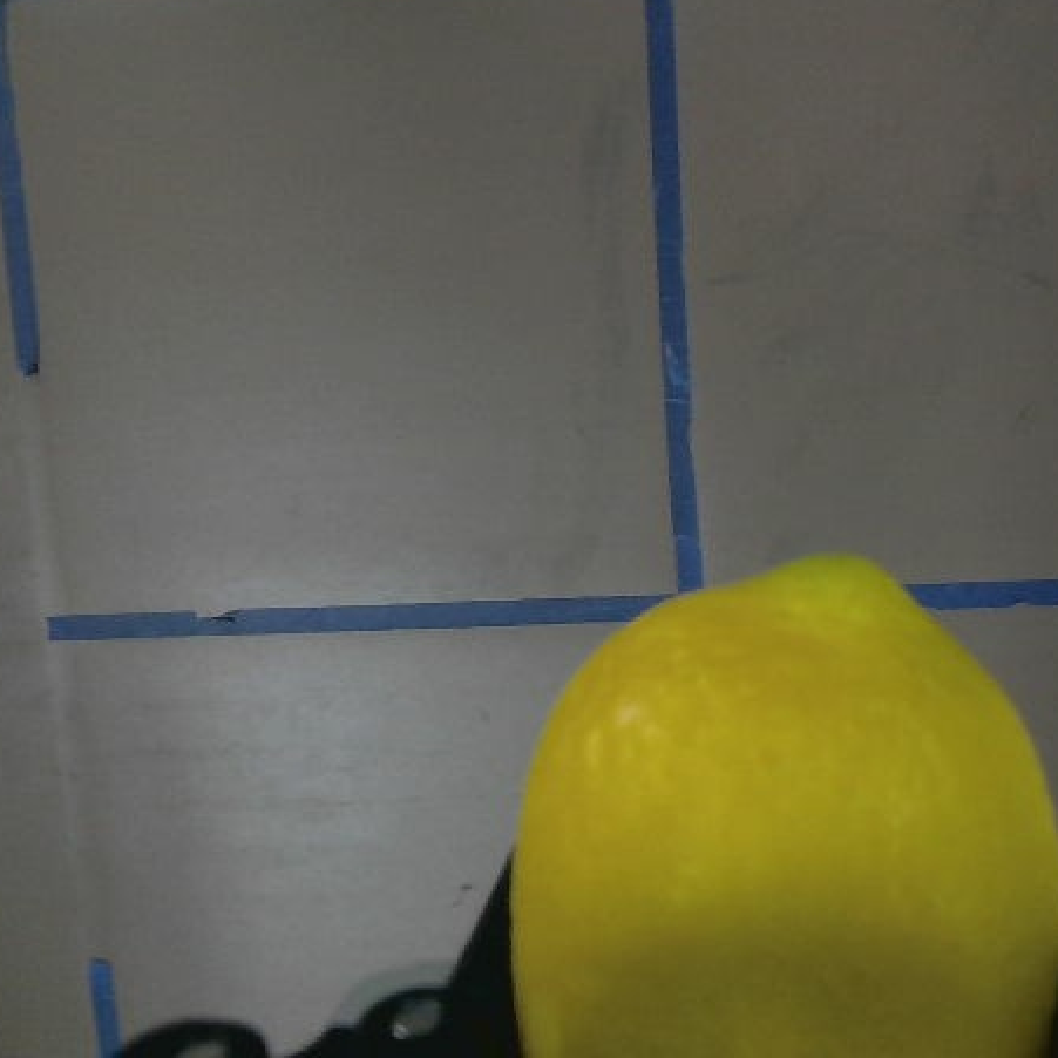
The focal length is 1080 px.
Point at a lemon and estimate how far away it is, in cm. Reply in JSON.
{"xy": [789, 852], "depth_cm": 10.9}
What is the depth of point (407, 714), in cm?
41.9
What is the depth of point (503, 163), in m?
0.39
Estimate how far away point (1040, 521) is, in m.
0.40
